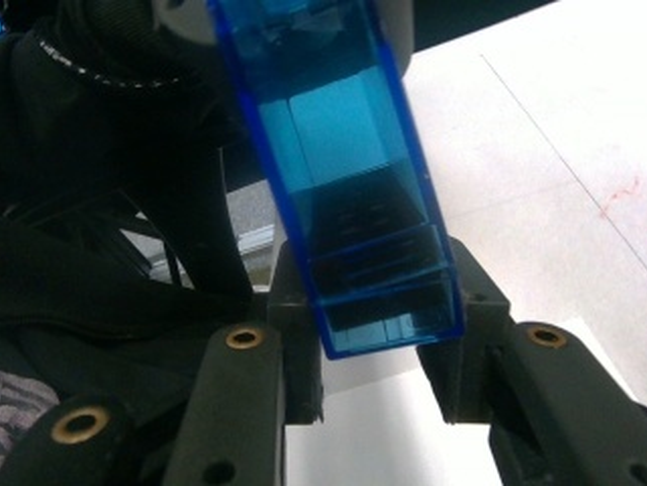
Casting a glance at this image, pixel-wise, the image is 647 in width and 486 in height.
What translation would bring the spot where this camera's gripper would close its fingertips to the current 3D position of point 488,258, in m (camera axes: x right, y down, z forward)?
(0.080, 0.002, 0.126)

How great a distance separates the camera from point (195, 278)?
0.480 meters

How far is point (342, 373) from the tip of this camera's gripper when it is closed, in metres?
0.126

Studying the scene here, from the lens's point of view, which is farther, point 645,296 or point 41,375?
point 41,375

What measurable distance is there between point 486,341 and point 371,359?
0.500 ft

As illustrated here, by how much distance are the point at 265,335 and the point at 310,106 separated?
3.8 centimetres

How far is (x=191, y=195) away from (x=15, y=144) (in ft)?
0.458

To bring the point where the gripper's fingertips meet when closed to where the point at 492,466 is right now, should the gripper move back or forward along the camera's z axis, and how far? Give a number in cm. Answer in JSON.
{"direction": "forward", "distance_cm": 5.8}

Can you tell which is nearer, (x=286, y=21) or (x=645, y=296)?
(x=286, y=21)

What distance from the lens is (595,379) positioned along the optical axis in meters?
0.062

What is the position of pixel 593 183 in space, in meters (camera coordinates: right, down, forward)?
(0.153, -0.034, 0.246)

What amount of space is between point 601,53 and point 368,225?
1.150 feet

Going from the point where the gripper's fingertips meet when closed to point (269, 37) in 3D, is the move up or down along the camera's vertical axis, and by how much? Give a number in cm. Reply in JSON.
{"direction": "up", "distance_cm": 3.8}

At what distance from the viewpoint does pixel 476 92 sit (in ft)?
1.152

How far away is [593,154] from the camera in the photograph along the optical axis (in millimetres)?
261

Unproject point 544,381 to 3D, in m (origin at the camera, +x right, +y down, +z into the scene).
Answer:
(0.031, 0.019, 0.061)

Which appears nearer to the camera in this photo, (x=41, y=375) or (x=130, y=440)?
(x=130, y=440)

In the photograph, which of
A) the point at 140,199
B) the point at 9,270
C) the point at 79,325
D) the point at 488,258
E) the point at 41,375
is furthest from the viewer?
the point at 140,199

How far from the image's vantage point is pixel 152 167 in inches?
15.00

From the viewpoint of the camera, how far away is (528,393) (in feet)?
0.205

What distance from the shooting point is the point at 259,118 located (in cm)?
7.2

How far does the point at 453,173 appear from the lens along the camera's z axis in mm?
295

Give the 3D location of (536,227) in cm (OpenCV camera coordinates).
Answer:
(11.7, -0.8, 24.0)

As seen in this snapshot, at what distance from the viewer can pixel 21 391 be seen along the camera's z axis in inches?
10.02

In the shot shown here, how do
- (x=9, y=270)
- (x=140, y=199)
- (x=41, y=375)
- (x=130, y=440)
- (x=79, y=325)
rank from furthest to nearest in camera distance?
(x=140, y=199), (x=79, y=325), (x=9, y=270), (x=41, y=375), (x=130, y=440)

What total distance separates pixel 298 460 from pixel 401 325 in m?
0.153

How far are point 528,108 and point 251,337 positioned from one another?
30.9cm
